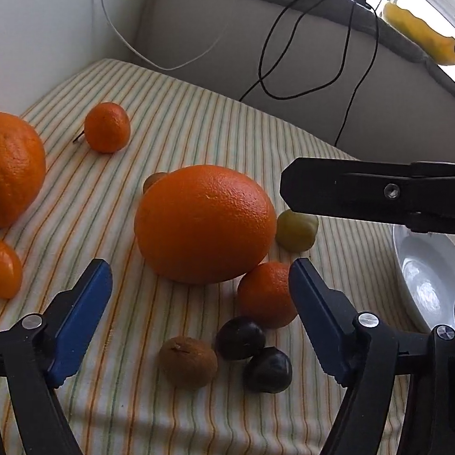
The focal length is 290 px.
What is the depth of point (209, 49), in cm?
41.5
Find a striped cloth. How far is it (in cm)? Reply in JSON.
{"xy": [140, 431], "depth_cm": 9.1}
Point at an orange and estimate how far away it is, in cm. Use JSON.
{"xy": [203, 222], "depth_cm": 13.2}
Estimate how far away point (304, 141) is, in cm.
32.5
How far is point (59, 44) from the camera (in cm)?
22.4
